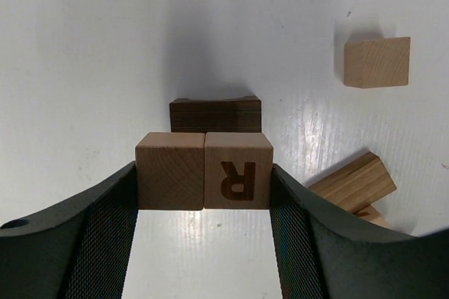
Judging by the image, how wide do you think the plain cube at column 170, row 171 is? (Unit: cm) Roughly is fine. About 3 cm, judging by the image.
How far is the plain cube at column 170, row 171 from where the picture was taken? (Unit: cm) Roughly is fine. It's about 14 cm away.
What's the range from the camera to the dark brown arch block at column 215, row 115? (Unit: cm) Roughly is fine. Looks like 20 cm.
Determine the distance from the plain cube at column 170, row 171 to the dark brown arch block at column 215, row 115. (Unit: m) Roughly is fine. Estimated: 0.07 m.
